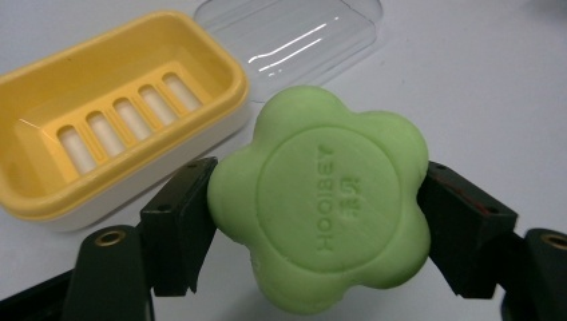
From where the picture was taken, point (472, 30) is about 311 millimetres away.
Checking point (514, 158) against point (133, 205), the one with less depth is point (133, 205).
Between point (531, 159) and point (238, 197), the more distant from the lens is point (531, 159).
Relative to the camera, point (491, 123) sits at a depth of 253 millimetres.
In this image, the depth of point (441, 24) is roughly 313 millimetres.
The straight-line distance between point (133, 205) and point (238, 197) is 152 millimetres.
Measured point to point, point (491, 123) and point (531, 159) are 42 millimetres apart.
